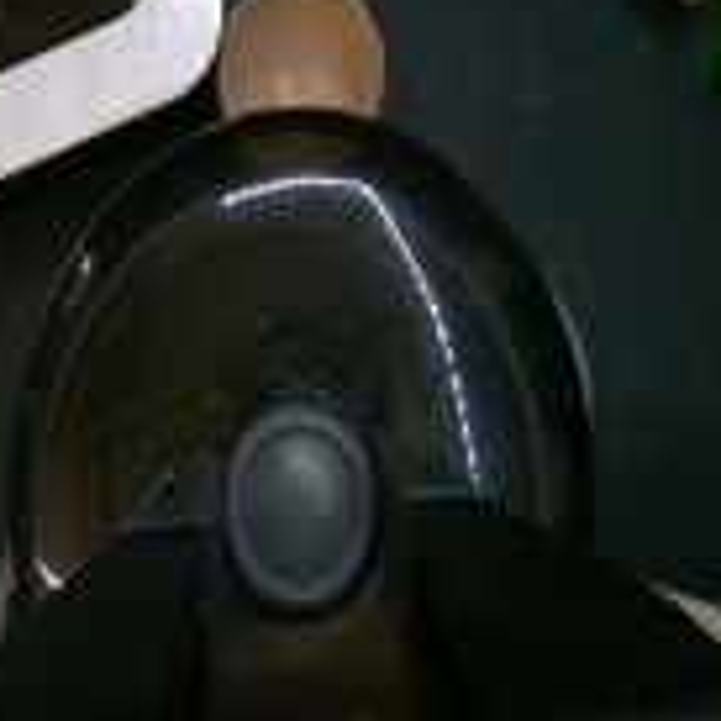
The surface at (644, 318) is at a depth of 0.250 metres.
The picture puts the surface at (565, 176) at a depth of 0.251 metres.
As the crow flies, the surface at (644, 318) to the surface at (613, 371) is 0.015 metres.
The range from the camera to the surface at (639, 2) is 0.258 metres.
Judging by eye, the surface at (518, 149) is 0.250 metres from the camera.
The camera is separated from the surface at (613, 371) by 0.248 metres.
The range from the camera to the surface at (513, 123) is 0.251 metres.
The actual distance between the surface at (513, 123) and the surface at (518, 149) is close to 0.006 metres.
